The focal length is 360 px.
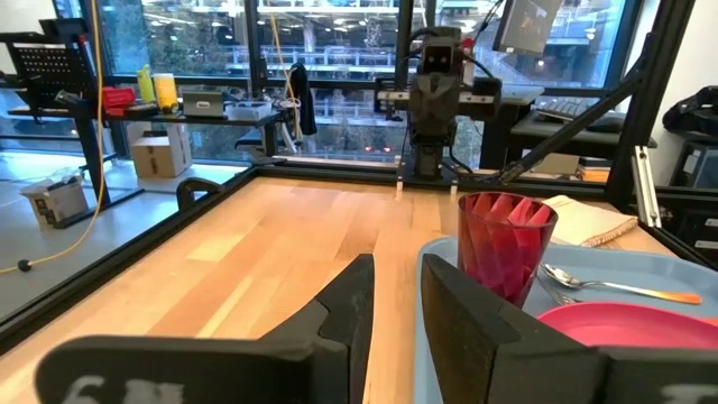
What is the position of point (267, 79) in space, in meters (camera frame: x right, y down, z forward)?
(-0.916, -1.216, 3.494)

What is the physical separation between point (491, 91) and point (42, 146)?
14.965 feet

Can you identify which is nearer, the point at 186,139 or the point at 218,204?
the point at 218,204

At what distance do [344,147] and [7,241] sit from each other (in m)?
2.52

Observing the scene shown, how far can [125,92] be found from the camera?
216.3 centimetres

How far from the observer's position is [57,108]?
203.4 cm

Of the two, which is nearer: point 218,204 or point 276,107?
point 218,204

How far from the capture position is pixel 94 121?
2.24 metres

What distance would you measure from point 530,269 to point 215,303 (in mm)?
318

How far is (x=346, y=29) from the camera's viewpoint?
3.23 metres

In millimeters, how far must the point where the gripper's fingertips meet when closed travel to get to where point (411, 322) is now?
280

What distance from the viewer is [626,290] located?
41.6 cm

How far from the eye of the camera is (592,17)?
3080 millimetres

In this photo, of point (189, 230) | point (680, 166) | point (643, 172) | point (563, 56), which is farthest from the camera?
point (563, 56)

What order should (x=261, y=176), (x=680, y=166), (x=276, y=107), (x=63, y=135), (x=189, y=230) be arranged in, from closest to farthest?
(x=189, y=230) → (x=261, y=176) → (x=276, y=107) → (x=680, y=166) → (x=63, y=135)

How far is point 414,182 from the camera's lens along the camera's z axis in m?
0.72

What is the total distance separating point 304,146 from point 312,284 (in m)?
2.94

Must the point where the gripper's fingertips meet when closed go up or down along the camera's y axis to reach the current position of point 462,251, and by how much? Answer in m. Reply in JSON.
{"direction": "down", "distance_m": 0.027}

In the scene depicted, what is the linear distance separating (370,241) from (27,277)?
2210 mm

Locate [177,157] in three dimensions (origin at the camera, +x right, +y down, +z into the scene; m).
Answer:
(-1.712, -0.440, 3.348)

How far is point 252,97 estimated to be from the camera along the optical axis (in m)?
3.51

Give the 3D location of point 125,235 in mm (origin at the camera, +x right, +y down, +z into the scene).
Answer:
(-1510, 191, 2289)

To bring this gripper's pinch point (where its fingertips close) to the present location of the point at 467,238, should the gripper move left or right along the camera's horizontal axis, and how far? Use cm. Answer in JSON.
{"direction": "right", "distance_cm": 8.9}

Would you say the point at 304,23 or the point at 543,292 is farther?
the point at 304,23

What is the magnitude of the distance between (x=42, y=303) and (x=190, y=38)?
12.273ft

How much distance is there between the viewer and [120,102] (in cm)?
211.8

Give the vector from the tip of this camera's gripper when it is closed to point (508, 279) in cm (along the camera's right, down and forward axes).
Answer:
(12.5, 5.0, 22.4)
